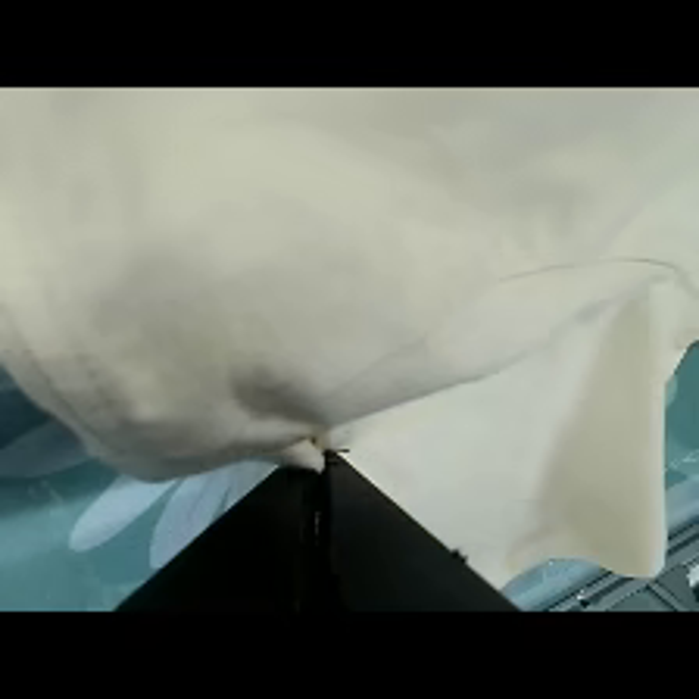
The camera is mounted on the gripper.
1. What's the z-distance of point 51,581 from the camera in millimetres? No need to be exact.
152
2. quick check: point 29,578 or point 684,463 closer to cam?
point 29,578
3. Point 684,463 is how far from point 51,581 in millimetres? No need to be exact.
266
